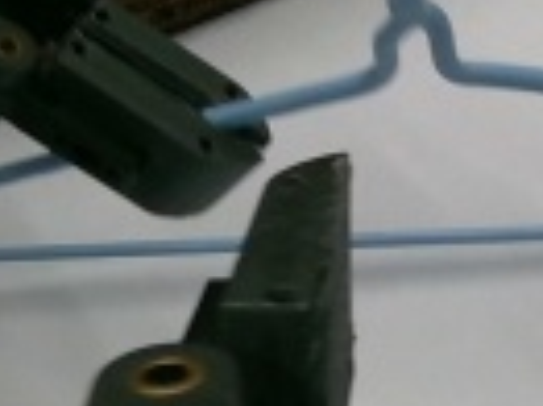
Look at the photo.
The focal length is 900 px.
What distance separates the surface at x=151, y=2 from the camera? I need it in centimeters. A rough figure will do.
34 cm
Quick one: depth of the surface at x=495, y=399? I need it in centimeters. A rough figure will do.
20 cm
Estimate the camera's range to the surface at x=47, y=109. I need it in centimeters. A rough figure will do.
16 cm
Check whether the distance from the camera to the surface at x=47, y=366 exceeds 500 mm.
no
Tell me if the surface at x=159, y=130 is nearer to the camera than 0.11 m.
no
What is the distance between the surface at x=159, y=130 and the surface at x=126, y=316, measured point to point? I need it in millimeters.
106 mm
